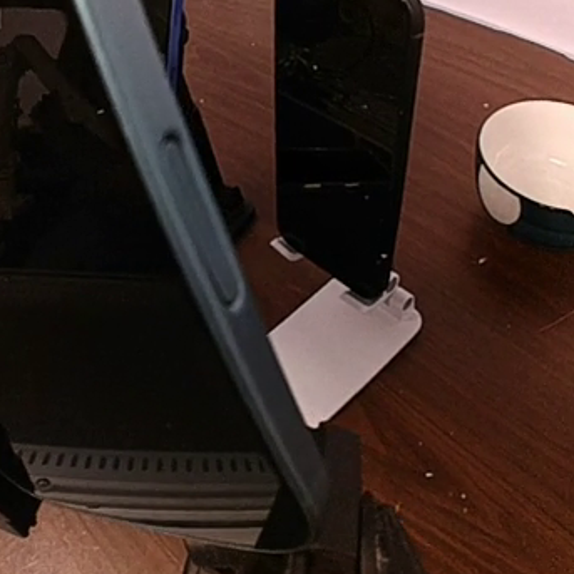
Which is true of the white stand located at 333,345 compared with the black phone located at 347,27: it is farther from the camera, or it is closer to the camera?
farther
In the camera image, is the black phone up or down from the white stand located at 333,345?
up
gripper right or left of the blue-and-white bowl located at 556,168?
left
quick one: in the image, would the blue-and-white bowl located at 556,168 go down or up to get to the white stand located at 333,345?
down
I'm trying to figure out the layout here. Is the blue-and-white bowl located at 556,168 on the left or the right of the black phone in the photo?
right
